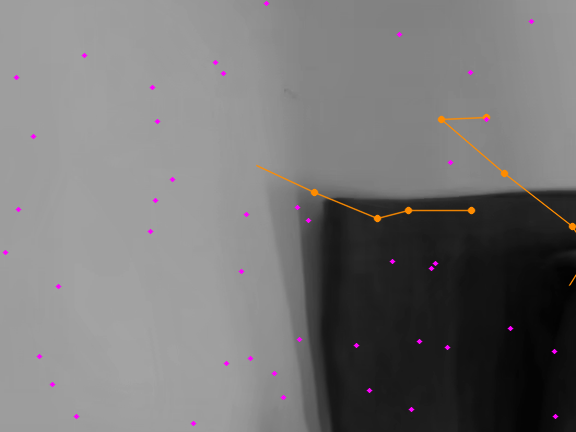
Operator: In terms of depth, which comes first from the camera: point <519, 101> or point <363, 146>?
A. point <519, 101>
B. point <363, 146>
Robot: B
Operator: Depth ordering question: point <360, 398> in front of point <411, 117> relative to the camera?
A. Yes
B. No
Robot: A
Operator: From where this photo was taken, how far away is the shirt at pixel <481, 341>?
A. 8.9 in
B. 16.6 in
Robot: A
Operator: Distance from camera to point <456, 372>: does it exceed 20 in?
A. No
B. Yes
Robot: A
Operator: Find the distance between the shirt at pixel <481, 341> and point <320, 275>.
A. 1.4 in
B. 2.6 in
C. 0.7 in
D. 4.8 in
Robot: B
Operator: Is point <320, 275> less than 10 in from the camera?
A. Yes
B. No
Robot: A
